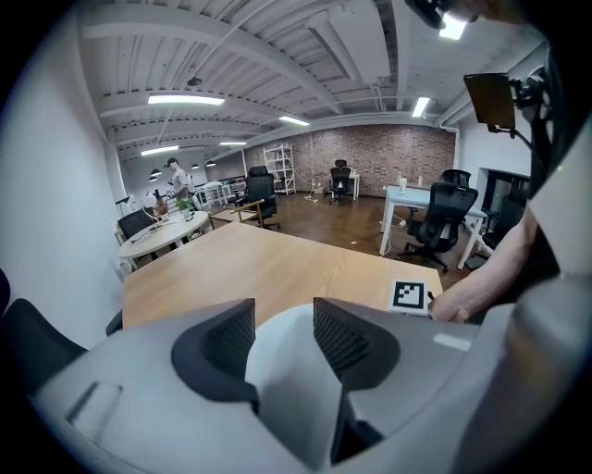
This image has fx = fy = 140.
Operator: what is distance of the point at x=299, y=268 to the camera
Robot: The point at x=299, y=268 sits about 50.9 centimeters away.
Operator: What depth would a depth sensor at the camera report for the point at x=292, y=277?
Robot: It's 47.1 centimeters away.
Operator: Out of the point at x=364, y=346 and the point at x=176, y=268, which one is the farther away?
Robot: Probably the point at x=176, y=268.
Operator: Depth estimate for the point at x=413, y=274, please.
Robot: Its depth is about 42.4 centimeters.
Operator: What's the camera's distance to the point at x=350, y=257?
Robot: The point at x=350, y=257 sits about 53.9 centimeters away.
